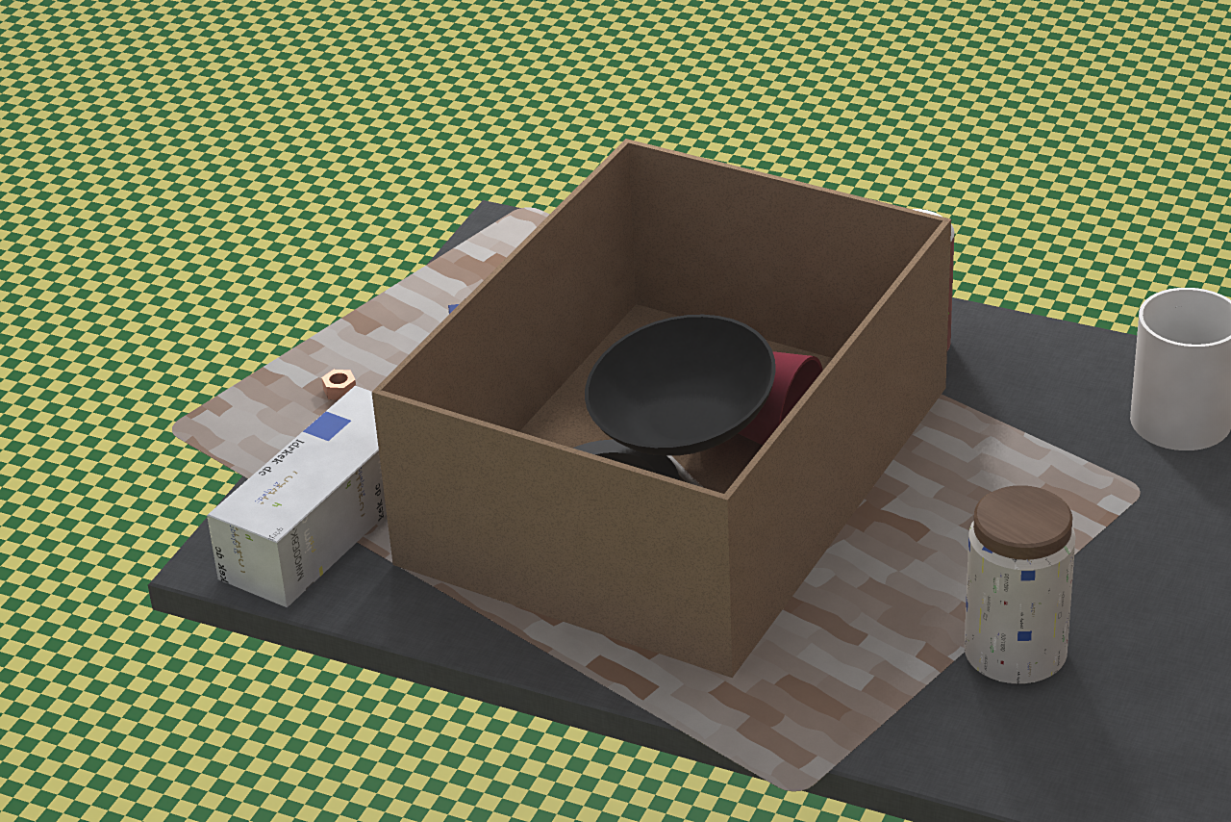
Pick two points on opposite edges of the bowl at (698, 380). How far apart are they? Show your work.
Actual span: about 15.4 cm
Endpoints: (587, 409), (774, 362)
Apparent span = sqrt((774 - 587)^2 + (409 - 362)^2) = 193 px
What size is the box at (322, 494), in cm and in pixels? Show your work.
Actual span: about 15.9 cm
Endpoints: (224, 581), (377, 447)
Apparent span = sqrt((377 - 224)^2 + (581 - 447)^2) = 203 px
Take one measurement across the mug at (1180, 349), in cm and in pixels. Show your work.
Actual span: about 13.2 cm
Endpoints: (1180, 288), (1180, 449)
Apparent span = 449 - 288 = 161 px
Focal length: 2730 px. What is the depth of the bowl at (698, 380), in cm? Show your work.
Depth = focal length * actual span / apparent span = 2730 * 15.4 / 193 = 217.8 cm
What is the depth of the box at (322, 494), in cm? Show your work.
Depth = focal length * actual span / apparent span = 2730 * 15.9 / 203 = 213.8 cm
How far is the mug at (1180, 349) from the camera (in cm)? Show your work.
Depth = focal length * actual span / apparent span = 2730 * 13.2 / 161 = 223.8 cm
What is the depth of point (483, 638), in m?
2.078
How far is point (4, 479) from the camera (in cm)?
335.4
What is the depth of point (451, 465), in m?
2.052
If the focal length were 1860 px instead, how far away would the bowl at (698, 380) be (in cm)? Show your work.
Depth = focal length * actual span / apparent span = 1860 * 15.4 / 193 = 148.4 cm
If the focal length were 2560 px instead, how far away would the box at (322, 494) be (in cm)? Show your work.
Depth = focal length * actual span / apparent span = 2560 * 15.9 / 203 = 200.5 cm
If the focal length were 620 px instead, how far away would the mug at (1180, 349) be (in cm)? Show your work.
Depth = focal length * actual span / apparent span = 620 * 13.2 / 161 = 50.8 cm
